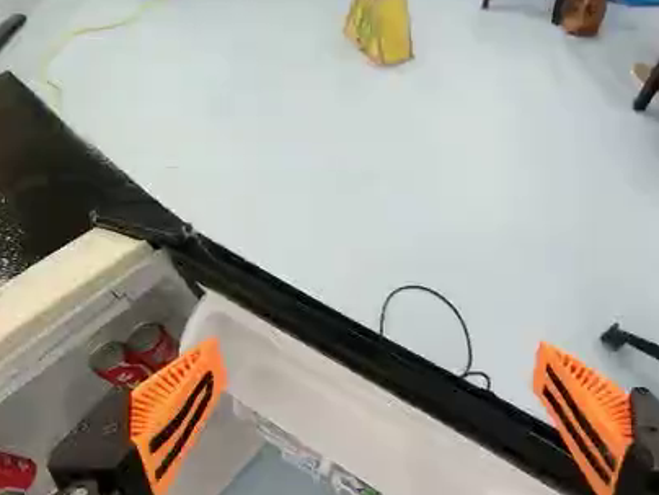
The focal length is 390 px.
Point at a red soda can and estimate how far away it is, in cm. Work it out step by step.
Location: (152, 347)
Edges: (135, 360), (167, 333)
Apparent size = √((167 − 135)² + (360 − 333)²) = 42 px
Actual size ≈ 6.3 cm
Distance from the camera = focal length × actual size ÷ apparent size = 390 × 6.3 ÷ 42 = 58.5 cm
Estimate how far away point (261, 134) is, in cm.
167.1
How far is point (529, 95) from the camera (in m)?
1.908
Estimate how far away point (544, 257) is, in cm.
137.9
